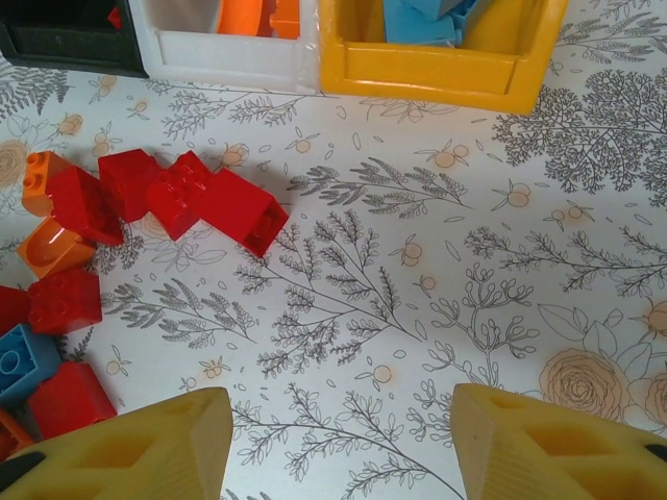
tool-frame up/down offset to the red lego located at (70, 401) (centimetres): down 9.9
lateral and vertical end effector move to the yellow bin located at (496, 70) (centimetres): right 8.3, then up 6.8
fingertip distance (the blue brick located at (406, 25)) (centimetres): 22.0
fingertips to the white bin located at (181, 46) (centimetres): left 9.6, then up 8.0, then forward 21.2
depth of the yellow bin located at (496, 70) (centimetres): 21.0
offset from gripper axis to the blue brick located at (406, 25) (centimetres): right 4.1, then up 9.0
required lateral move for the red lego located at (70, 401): left
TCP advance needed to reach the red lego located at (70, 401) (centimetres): 9.9
